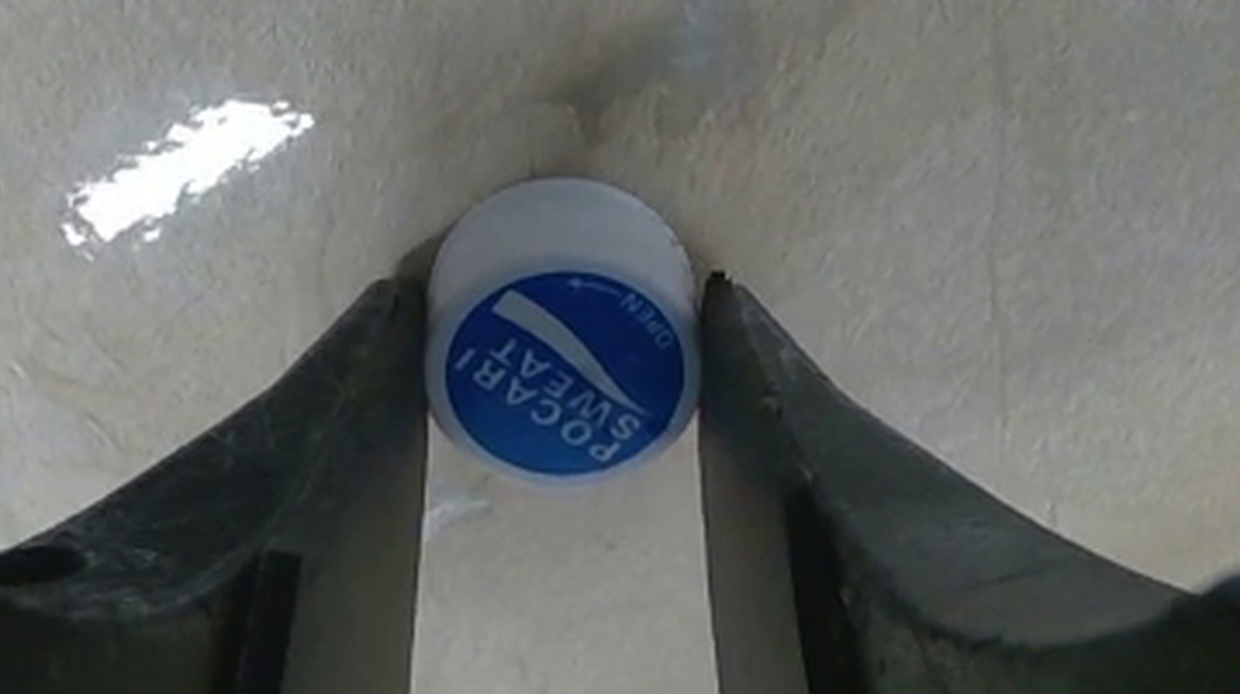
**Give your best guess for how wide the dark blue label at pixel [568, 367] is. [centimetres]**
Approx. 2.4 centimetres.

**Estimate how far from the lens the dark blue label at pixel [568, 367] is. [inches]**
Approx. 5.4 inches.

